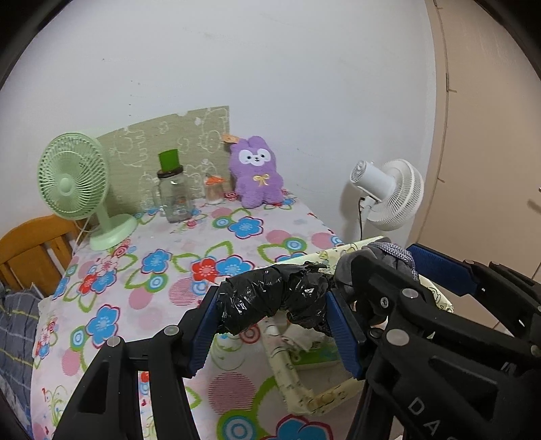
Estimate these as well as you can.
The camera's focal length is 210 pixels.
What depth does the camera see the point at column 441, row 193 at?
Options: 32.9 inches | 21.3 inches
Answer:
32.9 inches
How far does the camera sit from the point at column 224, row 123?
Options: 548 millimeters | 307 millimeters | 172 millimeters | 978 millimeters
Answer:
548 millimeters
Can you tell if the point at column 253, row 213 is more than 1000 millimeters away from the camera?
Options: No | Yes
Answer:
No
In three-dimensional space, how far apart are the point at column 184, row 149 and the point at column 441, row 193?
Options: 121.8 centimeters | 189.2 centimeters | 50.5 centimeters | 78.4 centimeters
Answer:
121.8 centimeters
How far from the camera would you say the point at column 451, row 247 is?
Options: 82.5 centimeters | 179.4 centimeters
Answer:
82.5 centimeters
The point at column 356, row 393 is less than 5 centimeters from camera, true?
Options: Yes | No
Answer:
No
